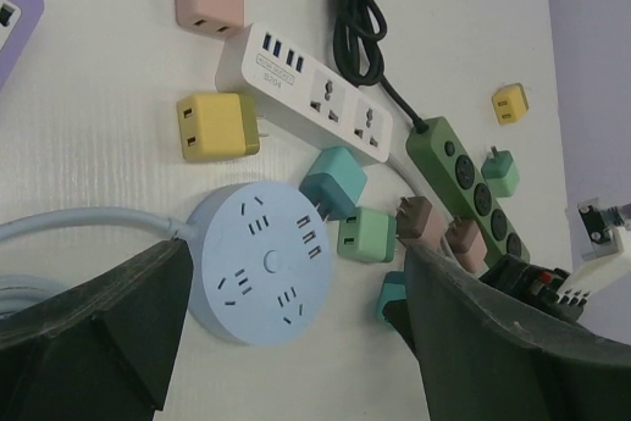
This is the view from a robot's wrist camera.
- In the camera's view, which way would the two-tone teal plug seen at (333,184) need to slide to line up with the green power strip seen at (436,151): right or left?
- right
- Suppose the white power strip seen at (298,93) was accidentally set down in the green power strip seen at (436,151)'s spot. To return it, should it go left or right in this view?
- left
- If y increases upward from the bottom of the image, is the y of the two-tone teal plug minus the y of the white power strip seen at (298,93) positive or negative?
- negative
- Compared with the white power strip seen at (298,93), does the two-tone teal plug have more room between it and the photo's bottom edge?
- no
